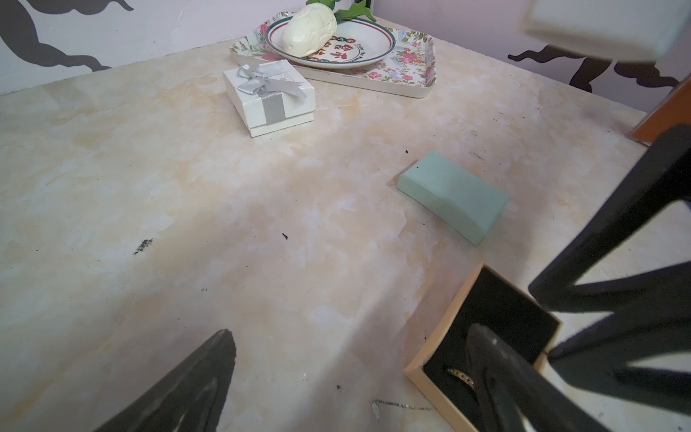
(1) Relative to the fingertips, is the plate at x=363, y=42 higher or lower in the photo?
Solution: Higher.
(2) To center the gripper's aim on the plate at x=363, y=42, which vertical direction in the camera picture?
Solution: Up.
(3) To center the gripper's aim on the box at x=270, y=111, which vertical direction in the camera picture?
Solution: Up.
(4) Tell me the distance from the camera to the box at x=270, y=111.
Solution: 24.2cm.
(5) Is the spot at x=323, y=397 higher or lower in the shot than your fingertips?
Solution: Lower.
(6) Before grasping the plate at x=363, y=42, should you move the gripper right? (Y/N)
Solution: Y.
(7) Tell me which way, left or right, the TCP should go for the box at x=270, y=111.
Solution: Left.
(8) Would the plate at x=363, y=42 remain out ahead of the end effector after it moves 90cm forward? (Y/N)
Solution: N.
